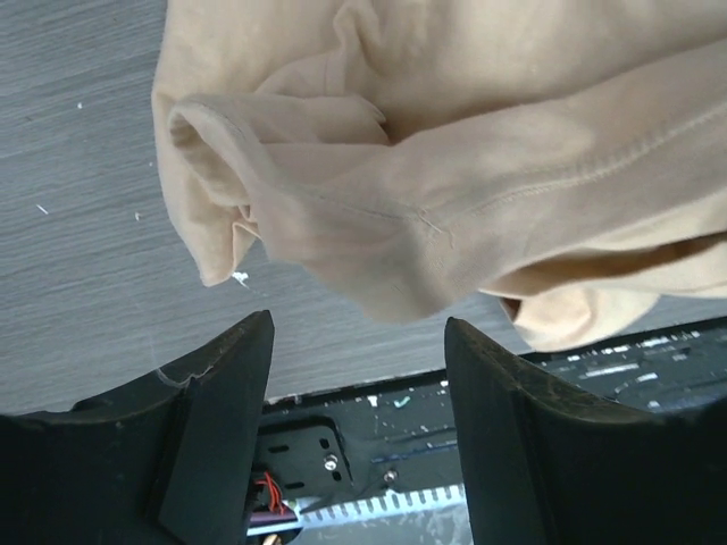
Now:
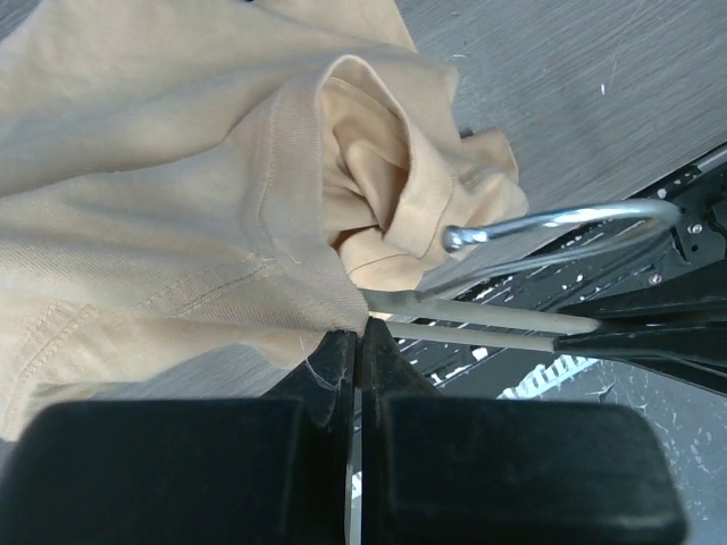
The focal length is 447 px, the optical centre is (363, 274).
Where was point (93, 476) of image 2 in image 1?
on the gripper
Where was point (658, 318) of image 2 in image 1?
moved
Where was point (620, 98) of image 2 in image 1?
out of view
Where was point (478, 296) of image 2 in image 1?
[645, 343]
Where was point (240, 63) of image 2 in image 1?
out of view
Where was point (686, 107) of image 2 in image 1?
out of view
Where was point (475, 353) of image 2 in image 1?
hidden
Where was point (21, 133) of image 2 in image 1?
out of view
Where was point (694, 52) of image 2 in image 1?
out of view
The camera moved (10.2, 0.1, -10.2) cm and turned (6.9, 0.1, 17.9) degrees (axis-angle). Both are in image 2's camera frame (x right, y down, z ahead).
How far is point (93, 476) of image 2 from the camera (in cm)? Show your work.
Same point in image 1: it moves with the camera, so can't triangulate
Estimated depth ≈ 3.2 cm
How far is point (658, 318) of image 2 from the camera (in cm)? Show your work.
Same point in image 1: it moved, so can't triangulate
Estimated depth ≈ 16.2 cm
